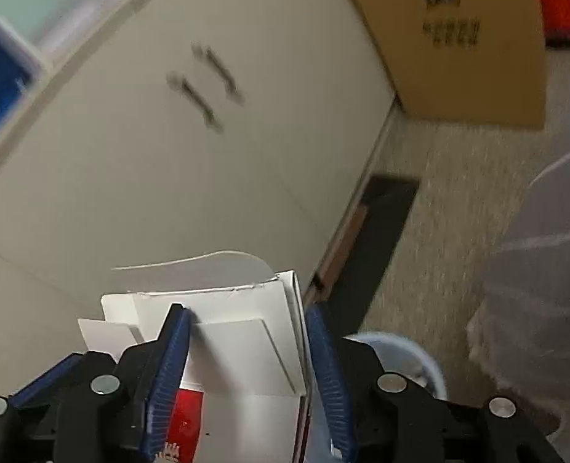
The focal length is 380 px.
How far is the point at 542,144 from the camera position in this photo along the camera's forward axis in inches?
32.28

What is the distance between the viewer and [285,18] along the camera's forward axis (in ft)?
2.176

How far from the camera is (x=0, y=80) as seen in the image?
44.9 cm

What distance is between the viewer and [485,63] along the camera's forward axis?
0.772 meters

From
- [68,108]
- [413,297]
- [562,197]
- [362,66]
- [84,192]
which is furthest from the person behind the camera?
[362,66]

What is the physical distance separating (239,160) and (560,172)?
0.543 metres

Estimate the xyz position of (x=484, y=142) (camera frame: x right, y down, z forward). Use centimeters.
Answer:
(55.2, -23.7, 92.0)

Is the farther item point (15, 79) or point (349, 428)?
point (15, 79)

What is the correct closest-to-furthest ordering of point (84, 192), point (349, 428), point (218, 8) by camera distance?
point (349, 428), point (84, 192), point (218, 8)

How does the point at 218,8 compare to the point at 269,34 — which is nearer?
the point at 218,8

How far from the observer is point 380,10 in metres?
0.789

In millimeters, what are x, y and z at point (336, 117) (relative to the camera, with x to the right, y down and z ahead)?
(122, -262, 848)

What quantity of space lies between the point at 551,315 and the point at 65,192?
0.509 metres

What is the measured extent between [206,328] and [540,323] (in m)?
0.213

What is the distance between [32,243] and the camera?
1.309 feet

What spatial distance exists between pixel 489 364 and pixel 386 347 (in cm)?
16.7

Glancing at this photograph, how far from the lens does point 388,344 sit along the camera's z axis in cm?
54.6

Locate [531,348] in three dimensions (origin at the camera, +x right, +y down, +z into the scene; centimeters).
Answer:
(18.8, 8.9, 23.3)

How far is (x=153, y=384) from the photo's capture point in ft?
0.244

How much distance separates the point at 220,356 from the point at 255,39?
0.635 m

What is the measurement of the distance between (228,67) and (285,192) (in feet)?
0.906

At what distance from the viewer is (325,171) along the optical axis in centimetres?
85.2
